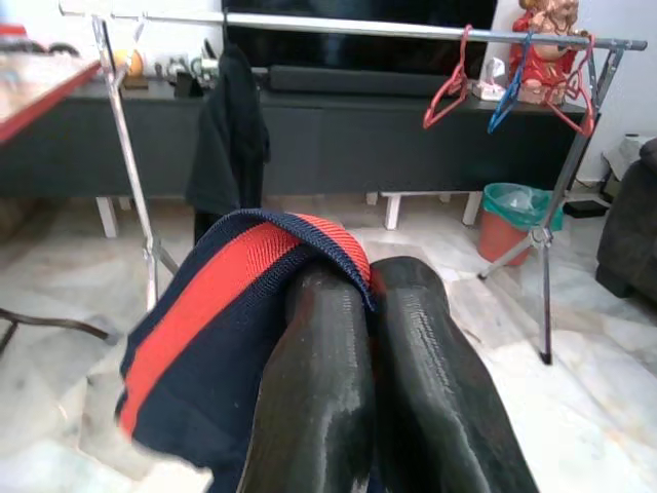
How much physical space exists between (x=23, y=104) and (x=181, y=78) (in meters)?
0.716

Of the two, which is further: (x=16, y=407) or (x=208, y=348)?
(x=16, y=407)

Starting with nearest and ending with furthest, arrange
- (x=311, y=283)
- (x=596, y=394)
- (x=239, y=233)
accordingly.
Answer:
(x=311, y=283) → (x=239, y=233) → (x=596, y=394)

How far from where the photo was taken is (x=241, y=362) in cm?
11.4

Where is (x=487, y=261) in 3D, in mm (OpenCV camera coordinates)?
(607, 59, 1633)

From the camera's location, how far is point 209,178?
2.749 ft

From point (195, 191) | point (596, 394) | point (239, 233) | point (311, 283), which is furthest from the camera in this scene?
point (596, 394)

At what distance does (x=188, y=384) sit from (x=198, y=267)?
41 millimetres

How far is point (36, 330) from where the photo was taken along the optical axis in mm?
1124

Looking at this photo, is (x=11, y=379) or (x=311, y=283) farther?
(x=11, y=379)

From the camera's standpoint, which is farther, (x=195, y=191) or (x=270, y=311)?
(x=195, y=191)

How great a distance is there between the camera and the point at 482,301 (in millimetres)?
1418

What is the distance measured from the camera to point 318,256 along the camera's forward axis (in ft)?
0.285

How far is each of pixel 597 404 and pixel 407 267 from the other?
4.182 feet

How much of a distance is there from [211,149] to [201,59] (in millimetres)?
926

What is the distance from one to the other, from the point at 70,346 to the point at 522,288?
1.439m

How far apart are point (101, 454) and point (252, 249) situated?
0.998m

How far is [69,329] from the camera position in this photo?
3.726 feet

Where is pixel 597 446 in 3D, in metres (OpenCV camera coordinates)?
(0.627, 0.472, 0.975)

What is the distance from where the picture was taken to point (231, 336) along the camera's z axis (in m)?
0.111

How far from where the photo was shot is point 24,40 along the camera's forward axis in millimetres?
1353

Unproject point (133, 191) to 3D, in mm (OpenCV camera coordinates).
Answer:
(-448, -124, 933)

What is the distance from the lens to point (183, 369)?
123 millimetres
